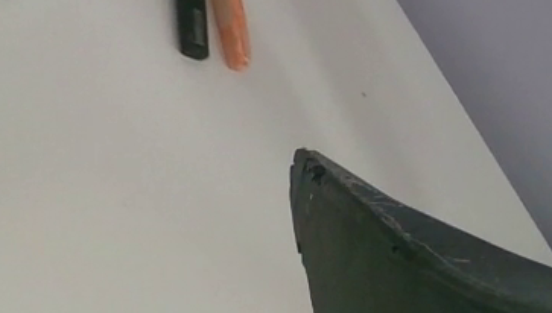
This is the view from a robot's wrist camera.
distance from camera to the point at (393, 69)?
Somewhere near 69.9 centimeters.
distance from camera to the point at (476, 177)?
Somewhere near 71.5 centimeters.
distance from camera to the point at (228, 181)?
Somewhere near 46.0 centimeters.
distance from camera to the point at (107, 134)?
Somewhere near 40.1 centimeters.
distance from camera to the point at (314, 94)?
Somewhere near 57.8 centimeters.
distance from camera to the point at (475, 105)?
Somewhere near 81.9 centimeters.
